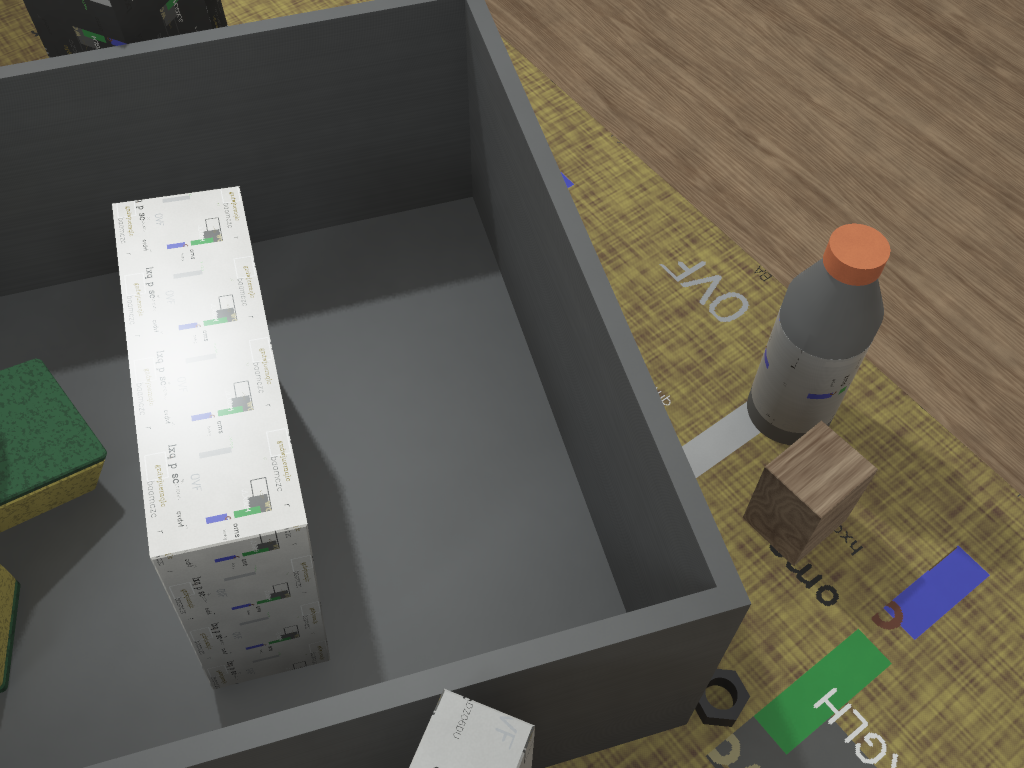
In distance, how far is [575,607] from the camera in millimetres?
566

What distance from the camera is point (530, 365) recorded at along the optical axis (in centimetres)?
65.5

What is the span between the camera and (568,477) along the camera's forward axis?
0.611 metres

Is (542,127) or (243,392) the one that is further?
(542,127)

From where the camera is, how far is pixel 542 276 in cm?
57.1

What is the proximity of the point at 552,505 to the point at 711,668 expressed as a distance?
16.9cm

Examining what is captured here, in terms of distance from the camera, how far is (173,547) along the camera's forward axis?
408 mm

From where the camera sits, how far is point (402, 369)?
65.3 centimetres

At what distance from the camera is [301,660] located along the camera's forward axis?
53.7cm

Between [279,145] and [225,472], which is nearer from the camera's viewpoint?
[225,472]

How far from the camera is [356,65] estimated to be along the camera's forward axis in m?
0.615

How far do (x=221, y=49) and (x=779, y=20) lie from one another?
1808 millimetres

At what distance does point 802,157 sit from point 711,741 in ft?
5.172

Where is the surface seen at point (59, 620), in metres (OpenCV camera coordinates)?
(-0.248, 0.130, 0.561)

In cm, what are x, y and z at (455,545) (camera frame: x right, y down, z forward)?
(-3.2, 9.2, 58.6)

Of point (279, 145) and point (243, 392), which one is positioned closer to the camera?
point (243, 392)

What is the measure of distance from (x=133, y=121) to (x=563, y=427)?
311mm
